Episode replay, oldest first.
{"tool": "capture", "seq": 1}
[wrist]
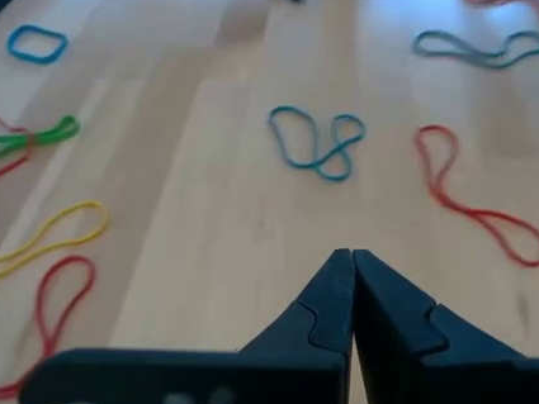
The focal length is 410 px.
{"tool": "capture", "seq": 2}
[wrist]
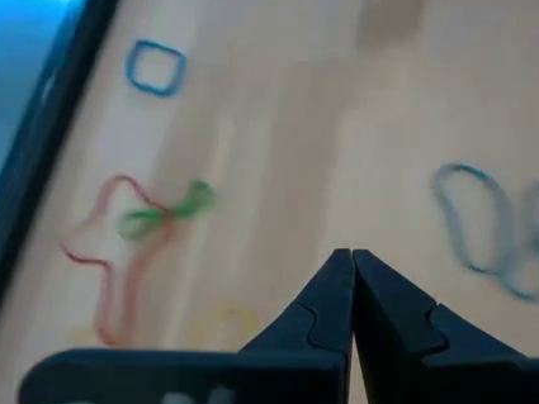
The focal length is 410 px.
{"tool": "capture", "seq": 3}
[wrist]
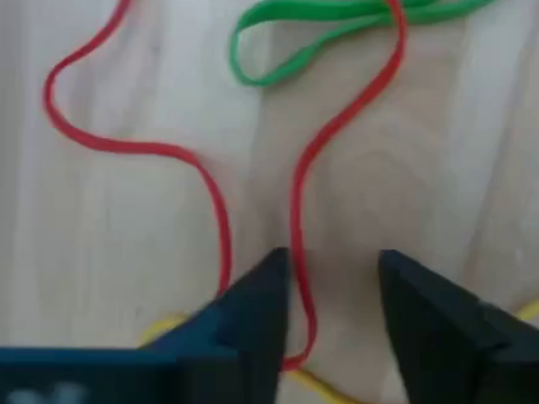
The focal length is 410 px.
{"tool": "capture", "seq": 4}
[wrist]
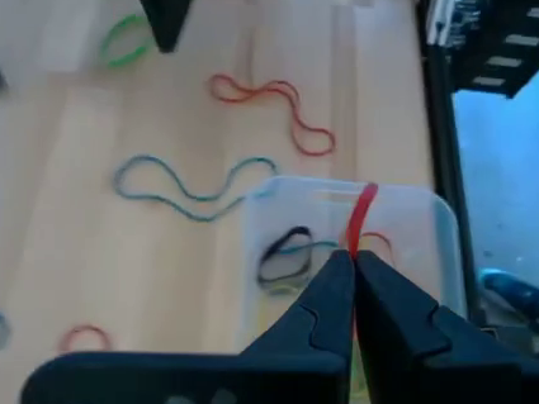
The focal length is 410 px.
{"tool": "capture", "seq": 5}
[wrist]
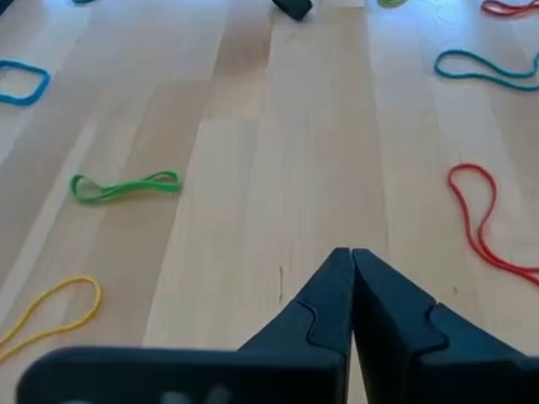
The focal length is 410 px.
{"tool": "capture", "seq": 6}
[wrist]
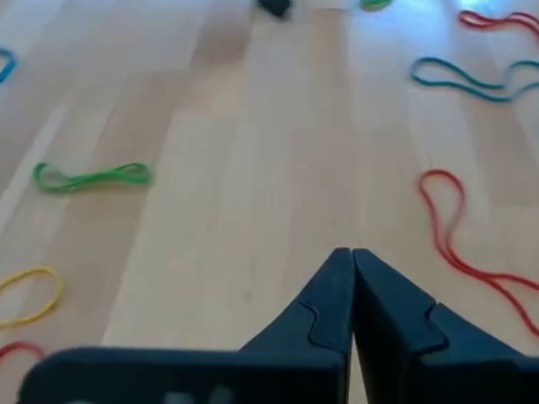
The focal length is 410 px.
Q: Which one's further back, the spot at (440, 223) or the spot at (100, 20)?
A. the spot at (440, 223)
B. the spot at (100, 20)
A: B. the spot at (100, 20)
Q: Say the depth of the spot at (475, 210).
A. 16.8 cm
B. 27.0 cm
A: B. 27.0 cm
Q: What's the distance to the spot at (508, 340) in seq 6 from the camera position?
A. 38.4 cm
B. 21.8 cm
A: B. 21.8 cm
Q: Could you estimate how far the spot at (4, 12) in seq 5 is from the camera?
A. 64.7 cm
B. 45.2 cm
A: B. 45.2 cm
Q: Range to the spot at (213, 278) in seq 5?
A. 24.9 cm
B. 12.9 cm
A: A. 24.9 cm
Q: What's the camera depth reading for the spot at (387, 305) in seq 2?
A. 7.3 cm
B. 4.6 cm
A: A. 7.3 cm
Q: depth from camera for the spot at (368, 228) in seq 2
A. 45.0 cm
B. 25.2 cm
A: B. 25.2 cm
